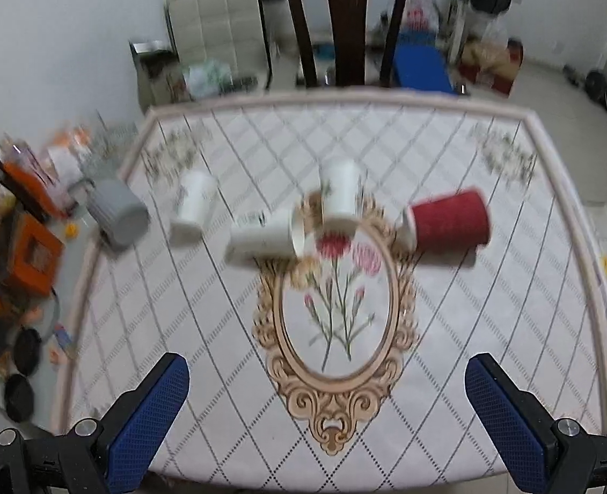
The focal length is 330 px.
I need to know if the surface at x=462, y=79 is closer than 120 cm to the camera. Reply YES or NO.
NO
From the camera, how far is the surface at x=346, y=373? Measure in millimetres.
Around 392 mm.
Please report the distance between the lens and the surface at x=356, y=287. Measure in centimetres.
Its depth is about 44.7 cm.
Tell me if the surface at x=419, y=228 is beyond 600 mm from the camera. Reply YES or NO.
NO
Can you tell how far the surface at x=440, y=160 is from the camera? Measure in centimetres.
54.5 cm from the camera.
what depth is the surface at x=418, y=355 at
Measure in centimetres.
Looks like 39.3 cm.
